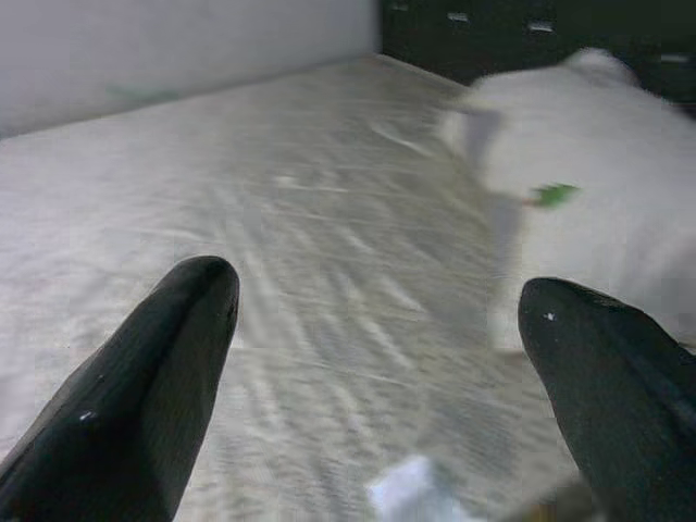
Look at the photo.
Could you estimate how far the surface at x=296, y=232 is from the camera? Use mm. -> 699 mm
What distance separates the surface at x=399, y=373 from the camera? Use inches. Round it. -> 19 in
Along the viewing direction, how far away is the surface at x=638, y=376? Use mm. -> 65 mm
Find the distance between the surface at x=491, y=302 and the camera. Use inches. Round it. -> 22 in
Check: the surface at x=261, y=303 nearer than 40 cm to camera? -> nope
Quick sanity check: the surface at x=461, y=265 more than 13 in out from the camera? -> yep
